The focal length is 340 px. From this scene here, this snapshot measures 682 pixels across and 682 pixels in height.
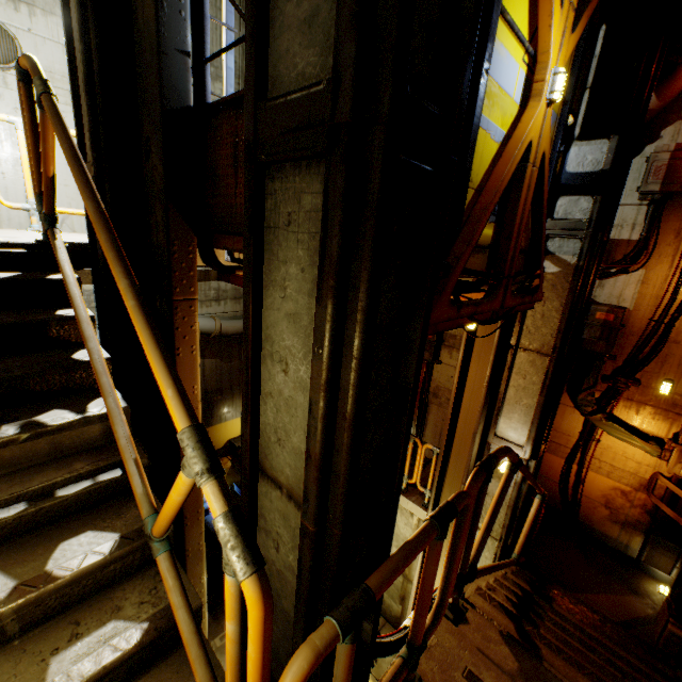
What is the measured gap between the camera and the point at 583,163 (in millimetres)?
3854

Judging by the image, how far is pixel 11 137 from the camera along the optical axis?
6.89 m

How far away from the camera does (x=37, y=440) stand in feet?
6.66

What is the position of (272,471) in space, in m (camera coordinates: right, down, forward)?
(-0.34, 0.65, 1.70)

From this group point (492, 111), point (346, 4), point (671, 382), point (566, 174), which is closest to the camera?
point (346, 4)

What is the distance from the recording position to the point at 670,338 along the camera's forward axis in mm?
5441

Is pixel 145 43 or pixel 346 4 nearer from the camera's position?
pixel 346 4

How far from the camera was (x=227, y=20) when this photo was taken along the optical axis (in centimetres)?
356

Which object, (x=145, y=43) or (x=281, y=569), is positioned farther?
(x=145, y=43)

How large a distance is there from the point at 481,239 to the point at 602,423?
542 cm

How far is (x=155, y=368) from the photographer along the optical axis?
1.34 meters

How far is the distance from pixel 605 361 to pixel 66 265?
769cm

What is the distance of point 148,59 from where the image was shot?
2721 millimetres

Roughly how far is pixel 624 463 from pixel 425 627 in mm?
5977

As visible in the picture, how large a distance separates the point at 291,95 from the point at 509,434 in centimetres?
500

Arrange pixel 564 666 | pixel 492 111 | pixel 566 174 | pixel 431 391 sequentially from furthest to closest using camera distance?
pixel 431 391, pixel 566 174, pixel 564 666, pixel 492 111

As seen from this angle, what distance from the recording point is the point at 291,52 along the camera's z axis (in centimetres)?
119

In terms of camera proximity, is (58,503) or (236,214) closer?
(58,503)

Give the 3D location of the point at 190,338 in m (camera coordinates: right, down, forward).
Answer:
(-1.49, -0.03, 3.36)

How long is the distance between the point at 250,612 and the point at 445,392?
7883mm

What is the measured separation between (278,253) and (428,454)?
8674 millimetres

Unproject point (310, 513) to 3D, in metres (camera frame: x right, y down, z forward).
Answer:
(-0.13, 0.72, 1.42)

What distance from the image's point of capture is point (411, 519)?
23.7ft
